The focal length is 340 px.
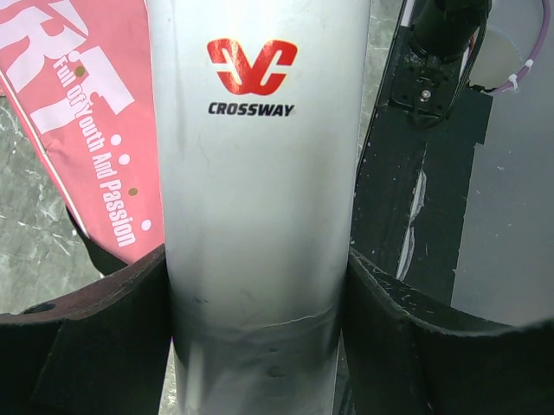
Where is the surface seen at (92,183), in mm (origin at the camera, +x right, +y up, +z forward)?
(-175, 25, 321)

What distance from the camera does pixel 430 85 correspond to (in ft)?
1.256

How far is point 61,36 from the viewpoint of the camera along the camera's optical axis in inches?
14.32

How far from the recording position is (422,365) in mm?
61

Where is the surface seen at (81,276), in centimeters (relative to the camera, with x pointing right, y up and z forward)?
(-18.9, -6.5, 32.7)

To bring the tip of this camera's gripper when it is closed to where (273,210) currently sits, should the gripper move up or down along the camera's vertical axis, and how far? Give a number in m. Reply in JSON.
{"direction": "up", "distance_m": 0.017}

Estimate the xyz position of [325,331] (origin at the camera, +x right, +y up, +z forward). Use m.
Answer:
(0.016, -0.039, 0.109)

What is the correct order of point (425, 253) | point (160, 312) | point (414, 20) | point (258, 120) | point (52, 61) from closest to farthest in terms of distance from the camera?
point (258, 120) < point (160, 312) < point (425, 253) < point (52, 61) < point (414, 20)

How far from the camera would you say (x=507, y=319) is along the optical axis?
0.316m

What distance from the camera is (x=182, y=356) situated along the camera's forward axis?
4.39 inches

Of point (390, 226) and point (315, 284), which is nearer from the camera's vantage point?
point (315, 284)

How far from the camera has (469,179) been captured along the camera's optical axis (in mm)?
357

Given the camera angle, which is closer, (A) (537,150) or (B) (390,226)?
(B) (390,226)

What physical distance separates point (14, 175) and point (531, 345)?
0.445 m

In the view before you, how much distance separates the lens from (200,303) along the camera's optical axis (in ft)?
0.324

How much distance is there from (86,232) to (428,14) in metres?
0.410

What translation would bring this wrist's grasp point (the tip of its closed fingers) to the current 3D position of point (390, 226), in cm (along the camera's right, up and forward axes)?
(12.2, 0.0, 19.2)

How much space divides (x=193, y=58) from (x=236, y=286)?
59 millimetres

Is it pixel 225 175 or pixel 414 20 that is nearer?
pixel 225 175

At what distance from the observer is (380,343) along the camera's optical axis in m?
0.085

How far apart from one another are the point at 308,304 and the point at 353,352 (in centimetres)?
2.8

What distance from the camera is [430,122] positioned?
37.4 cm

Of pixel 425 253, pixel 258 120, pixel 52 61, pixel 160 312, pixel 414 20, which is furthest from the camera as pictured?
pixel 414 20

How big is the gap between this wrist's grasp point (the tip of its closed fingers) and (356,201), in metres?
0.222

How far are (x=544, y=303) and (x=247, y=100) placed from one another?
1.230ft

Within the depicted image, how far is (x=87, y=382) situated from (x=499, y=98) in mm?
464

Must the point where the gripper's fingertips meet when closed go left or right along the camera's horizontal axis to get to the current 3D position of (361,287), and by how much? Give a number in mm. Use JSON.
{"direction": "right", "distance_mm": 32}
